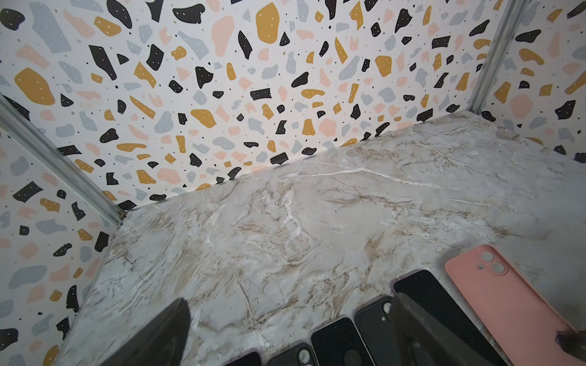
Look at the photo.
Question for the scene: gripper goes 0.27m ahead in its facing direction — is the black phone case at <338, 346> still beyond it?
No
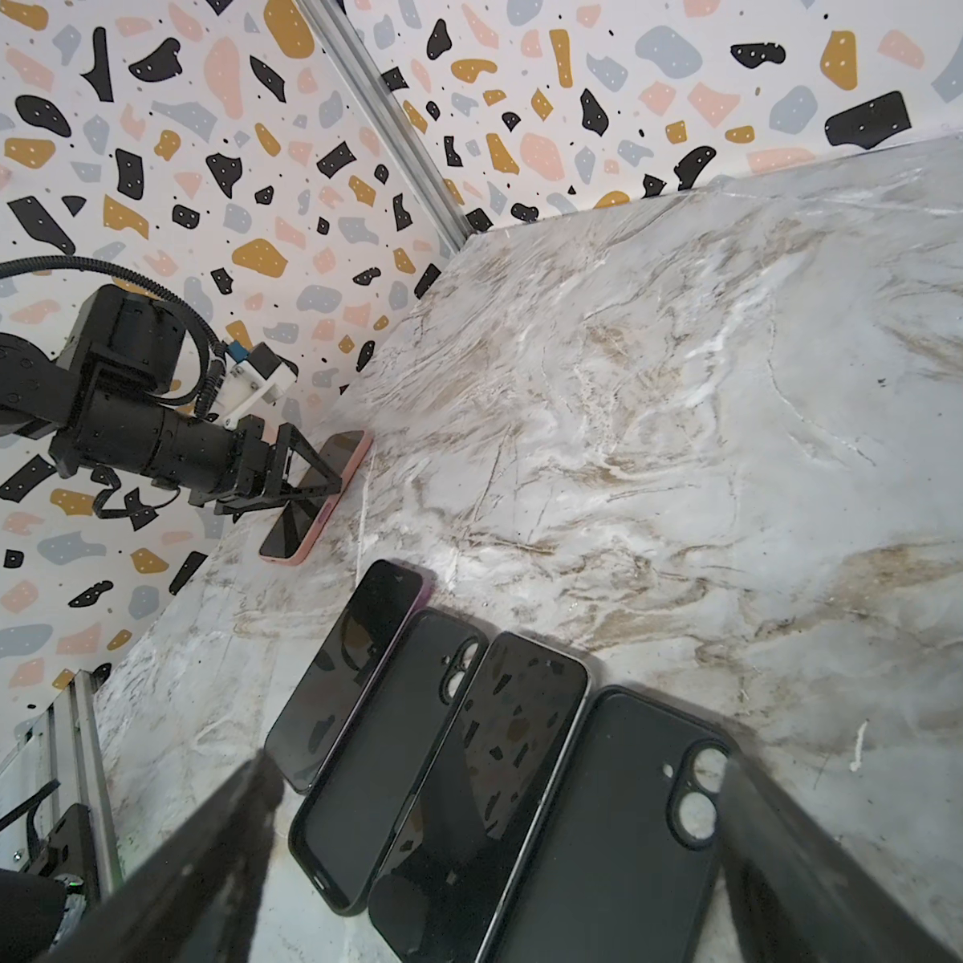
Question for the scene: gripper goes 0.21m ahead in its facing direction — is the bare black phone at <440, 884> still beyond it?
No
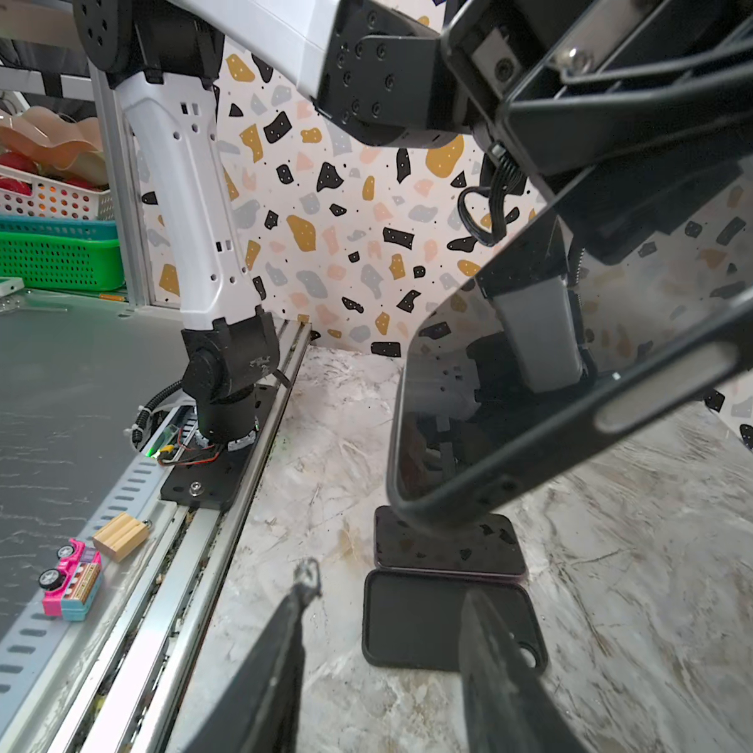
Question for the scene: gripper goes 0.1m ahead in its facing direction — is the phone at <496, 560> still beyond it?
Yes
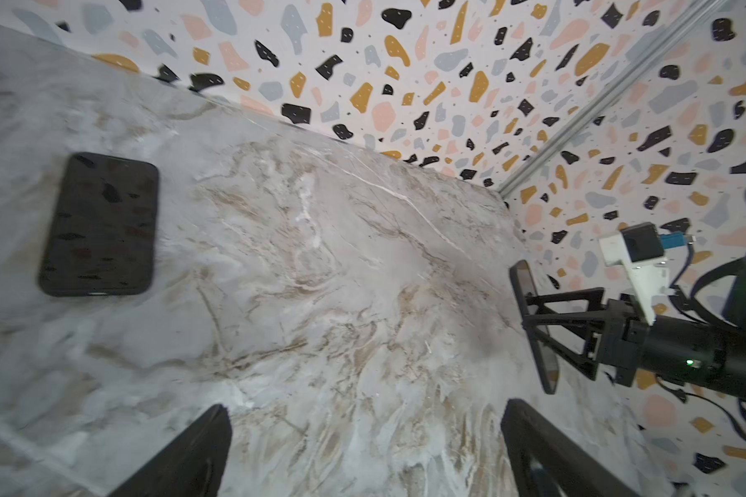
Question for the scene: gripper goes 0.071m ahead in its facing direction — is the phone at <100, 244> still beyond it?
Yes
